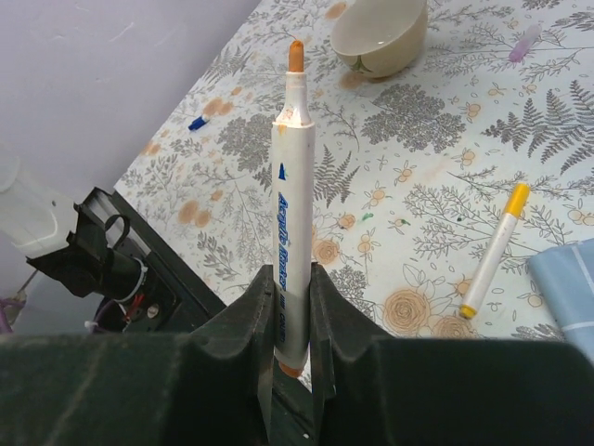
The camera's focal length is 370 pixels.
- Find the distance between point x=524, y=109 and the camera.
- Approximately 34.6 centimeters.
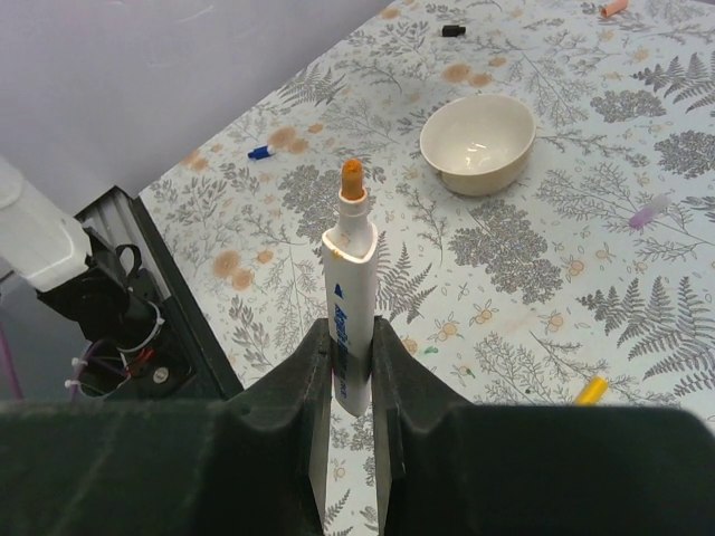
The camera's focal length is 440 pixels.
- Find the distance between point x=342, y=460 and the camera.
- Approximately 38.6 centimeters.
